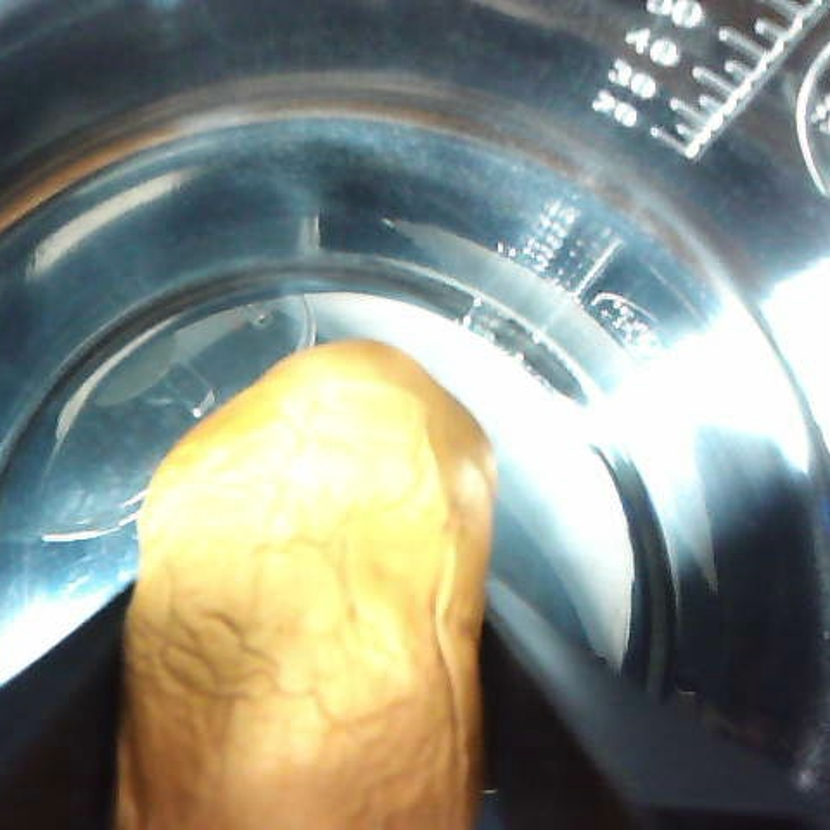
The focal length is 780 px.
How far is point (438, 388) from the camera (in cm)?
10.3
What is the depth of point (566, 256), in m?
0.142
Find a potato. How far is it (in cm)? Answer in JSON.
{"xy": [303, 621], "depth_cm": 8.7}
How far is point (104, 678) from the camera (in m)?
0.094
